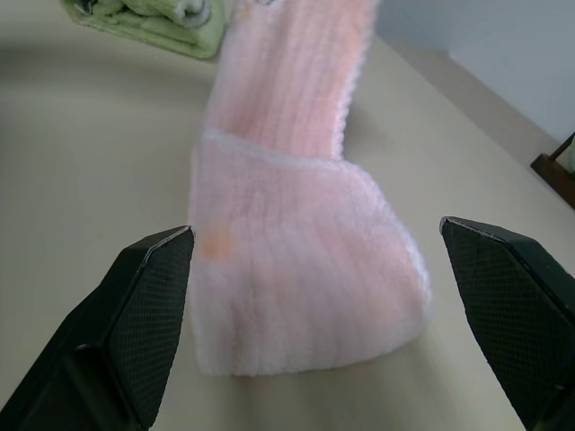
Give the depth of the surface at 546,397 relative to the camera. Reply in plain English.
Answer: Its depth is about 6.1 centimeters.
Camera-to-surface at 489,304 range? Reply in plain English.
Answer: Depth: 7.9 centimeters.
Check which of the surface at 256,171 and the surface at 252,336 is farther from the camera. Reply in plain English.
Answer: The surface at 256,171 is further.
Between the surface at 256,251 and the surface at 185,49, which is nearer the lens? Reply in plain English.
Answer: The surface at 256,251 is in front.
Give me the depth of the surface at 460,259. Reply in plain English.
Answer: 9.3 centimeters from the camera.
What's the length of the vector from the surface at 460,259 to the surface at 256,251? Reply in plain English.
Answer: It's about 11.3 centimeters.
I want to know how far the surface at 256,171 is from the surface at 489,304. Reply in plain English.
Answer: The distance is about 17.6 centimeters.
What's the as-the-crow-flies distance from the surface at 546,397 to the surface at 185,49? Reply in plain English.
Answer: I get 39.3 centimeters.
